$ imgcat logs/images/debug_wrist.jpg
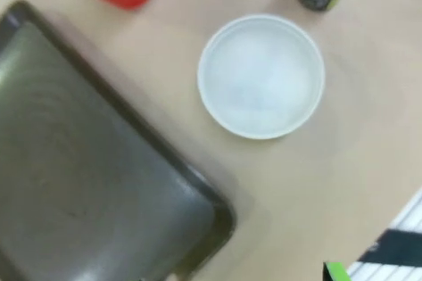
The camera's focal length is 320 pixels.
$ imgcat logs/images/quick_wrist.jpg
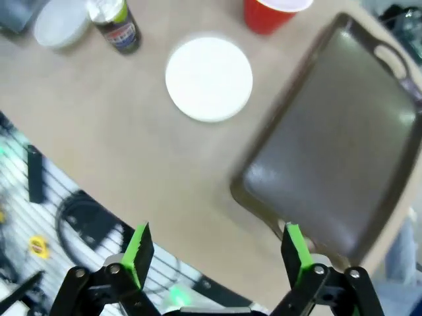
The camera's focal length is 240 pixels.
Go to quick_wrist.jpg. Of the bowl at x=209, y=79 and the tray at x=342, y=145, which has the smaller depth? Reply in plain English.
The bowl is closer to the camera.
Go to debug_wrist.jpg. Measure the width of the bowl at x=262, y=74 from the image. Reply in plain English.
My estimate is 128 millimeters.
